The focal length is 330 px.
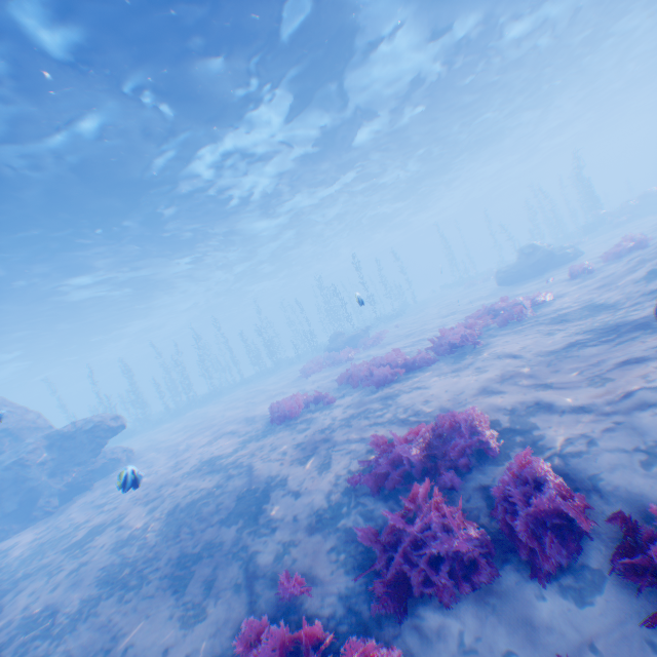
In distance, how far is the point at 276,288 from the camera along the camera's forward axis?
67.9m

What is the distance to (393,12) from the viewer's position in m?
12.8

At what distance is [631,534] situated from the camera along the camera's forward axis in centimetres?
326

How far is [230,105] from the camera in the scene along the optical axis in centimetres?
1389

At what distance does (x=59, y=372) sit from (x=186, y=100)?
6196 cm

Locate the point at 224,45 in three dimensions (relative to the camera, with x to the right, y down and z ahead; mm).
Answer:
(-3544, -9618, 11172)

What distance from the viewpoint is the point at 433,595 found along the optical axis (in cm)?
395

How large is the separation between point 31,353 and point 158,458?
35.3m

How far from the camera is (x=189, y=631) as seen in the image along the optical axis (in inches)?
191

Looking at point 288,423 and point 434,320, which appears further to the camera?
point 434,320

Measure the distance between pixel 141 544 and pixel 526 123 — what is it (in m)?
42.4

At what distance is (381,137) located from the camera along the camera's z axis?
22344 millimetres

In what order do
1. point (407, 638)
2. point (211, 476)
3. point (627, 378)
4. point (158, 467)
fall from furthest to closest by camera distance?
point (158, 467), point (211, 476), point (627, 378), point (407, 638)

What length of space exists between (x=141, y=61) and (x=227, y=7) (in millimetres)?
3193

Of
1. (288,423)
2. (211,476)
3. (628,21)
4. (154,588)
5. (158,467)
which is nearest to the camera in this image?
(154,588)

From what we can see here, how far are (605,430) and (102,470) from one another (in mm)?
19710

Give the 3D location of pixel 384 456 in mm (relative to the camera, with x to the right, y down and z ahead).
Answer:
(1033, 2359, 6062)

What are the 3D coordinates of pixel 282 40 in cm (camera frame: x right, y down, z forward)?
(-166, -1046, 1193)

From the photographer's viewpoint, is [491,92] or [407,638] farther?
[491,92]

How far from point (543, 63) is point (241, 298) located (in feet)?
168

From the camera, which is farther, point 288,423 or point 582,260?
point 582,260

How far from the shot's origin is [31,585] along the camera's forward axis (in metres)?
7.33

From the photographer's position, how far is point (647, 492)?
355cm
